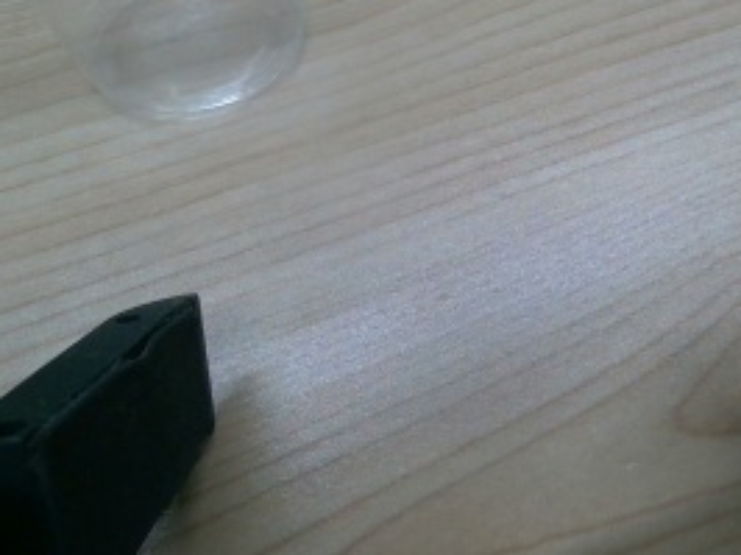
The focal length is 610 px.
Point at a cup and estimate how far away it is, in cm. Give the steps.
Position in the image: (176, 23)
Edges: (62, 36), (302, 36)
Apparent size = 302 − 62 = 240 px
Physical size ≈ 5.4 cm
Distance from the camera = focal length × physical size / apparent size = 610 × 5.4 / 240 = 13.7 cm
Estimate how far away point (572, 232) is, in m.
0.12
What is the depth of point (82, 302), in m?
0.11
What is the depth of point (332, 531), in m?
0.09
